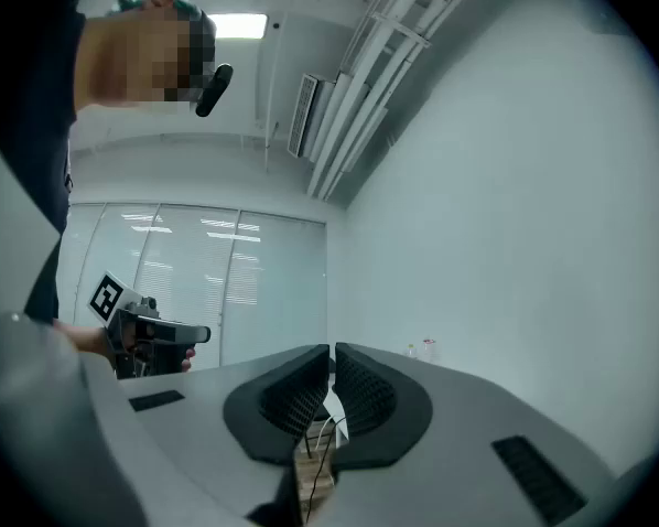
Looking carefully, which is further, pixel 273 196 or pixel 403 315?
pixel 273 196

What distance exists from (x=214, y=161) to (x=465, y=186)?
3.043 metres

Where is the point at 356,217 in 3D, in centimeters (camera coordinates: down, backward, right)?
(-57.3, -202.0, 33.6)

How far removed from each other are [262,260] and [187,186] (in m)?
1.598

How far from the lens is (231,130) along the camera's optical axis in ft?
6.141

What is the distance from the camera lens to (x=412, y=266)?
3.500ft

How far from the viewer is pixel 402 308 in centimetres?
110.5

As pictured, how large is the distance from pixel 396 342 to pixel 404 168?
1393mm

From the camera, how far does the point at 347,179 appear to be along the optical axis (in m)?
2.383

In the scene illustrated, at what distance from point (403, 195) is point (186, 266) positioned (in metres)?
2.303

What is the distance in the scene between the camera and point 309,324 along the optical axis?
175.6cm

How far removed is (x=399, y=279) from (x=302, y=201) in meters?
1.689

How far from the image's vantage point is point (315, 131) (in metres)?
1.490

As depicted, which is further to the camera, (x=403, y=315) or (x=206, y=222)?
(x=206, y=222)

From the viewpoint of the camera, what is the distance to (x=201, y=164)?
76.60 inches

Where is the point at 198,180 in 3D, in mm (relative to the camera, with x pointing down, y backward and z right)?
(-1170, -1873, -1855)

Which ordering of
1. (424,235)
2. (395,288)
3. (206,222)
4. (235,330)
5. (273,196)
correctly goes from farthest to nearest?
(273,196), (206,222), (235,330), (395,288), (424,235)

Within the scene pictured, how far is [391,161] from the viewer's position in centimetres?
138.1

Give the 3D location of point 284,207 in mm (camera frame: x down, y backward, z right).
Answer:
(-737, -2112, -594)

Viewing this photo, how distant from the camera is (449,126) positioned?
75.5cm

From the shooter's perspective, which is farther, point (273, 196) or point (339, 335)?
point (273, 196)

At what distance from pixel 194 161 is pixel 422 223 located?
3152mm

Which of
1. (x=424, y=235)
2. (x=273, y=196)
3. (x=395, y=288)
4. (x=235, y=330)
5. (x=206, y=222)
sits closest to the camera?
(x=424, y=235)
